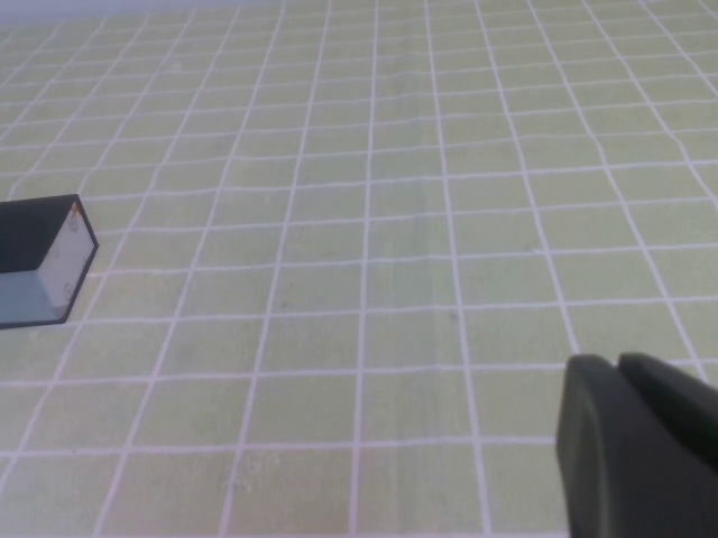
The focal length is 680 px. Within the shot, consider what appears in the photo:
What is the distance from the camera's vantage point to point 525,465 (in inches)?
10.59

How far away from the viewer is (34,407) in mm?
318

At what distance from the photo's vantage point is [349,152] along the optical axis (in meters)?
0.47

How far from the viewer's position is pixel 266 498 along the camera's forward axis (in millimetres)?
270

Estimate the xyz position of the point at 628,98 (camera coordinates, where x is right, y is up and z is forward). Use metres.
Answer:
(0.196, 0.134, 0.495)

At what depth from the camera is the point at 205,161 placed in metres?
0.48

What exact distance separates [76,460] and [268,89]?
14.51 inches

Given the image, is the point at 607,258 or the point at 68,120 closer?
the point at 607,258

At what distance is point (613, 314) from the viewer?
0.33 metres

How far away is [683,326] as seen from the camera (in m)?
0.32

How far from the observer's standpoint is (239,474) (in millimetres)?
279

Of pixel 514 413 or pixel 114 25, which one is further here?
pixel 114 25

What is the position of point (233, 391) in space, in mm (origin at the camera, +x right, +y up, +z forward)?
(-57, -50, 314)

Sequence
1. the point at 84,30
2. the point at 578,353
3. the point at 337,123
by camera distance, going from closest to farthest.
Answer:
the point at 578,353 → the point at 337,123 → the point at 84,30

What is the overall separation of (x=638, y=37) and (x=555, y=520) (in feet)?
1.54

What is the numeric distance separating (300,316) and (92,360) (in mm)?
104

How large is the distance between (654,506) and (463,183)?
1.216 ft

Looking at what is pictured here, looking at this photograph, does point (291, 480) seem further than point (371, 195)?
No

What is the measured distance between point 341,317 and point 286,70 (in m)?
0.33

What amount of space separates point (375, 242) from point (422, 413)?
127mm

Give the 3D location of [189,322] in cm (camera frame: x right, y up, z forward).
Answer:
(-8.7, -2.0, 35.3)

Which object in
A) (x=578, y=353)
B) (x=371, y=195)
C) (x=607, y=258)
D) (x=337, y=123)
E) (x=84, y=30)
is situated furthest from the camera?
(x=84, y=30)

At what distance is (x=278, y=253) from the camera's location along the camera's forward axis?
15.41 inches
